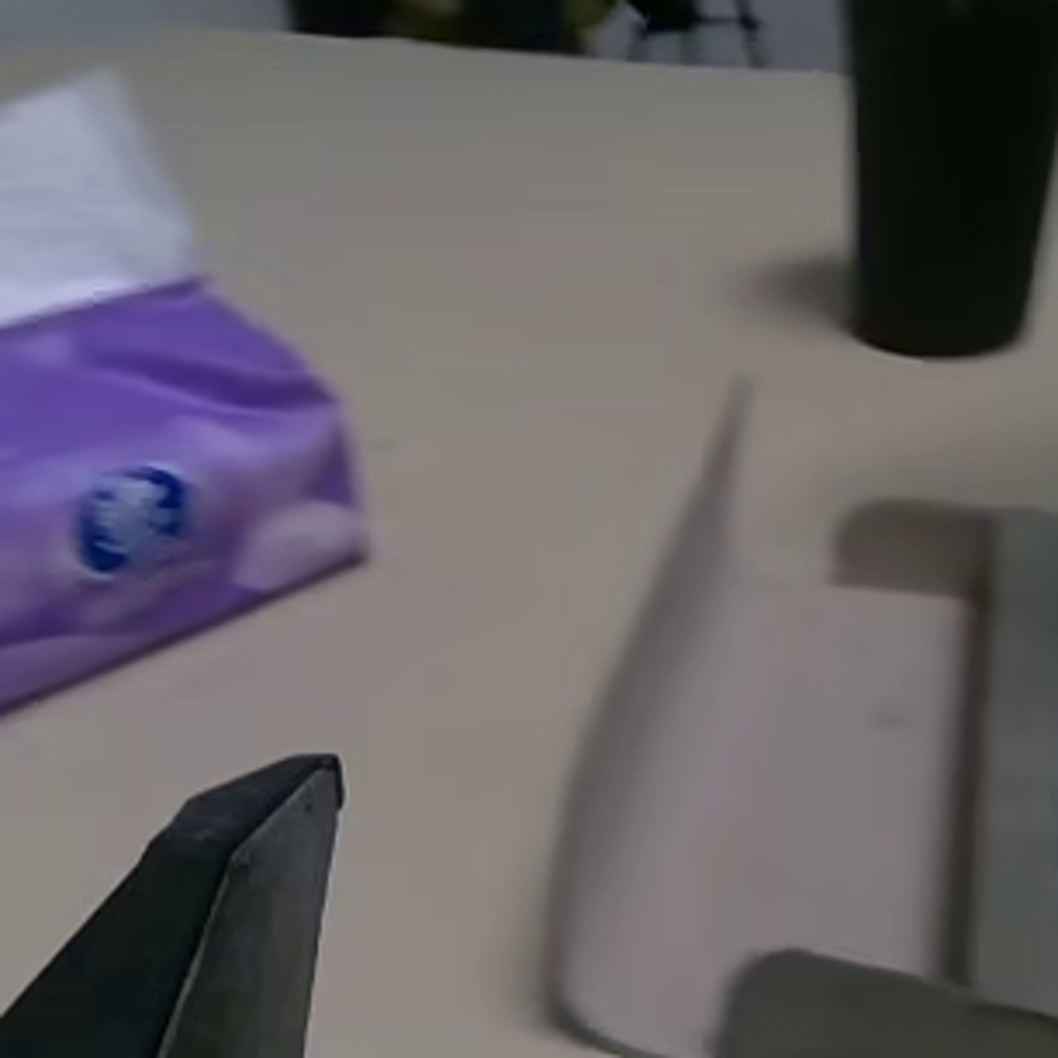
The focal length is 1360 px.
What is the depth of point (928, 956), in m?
0.232
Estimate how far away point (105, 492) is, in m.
0.298
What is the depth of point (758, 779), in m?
0.274
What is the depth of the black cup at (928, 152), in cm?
40.8
